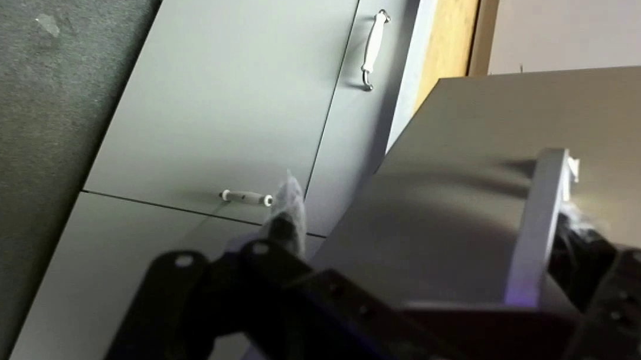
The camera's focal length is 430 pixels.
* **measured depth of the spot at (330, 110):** 61.4 cm
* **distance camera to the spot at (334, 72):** 63.8 cm
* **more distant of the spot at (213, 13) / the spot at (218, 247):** the spot at (213, 13)
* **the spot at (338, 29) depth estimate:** 66.7 cm
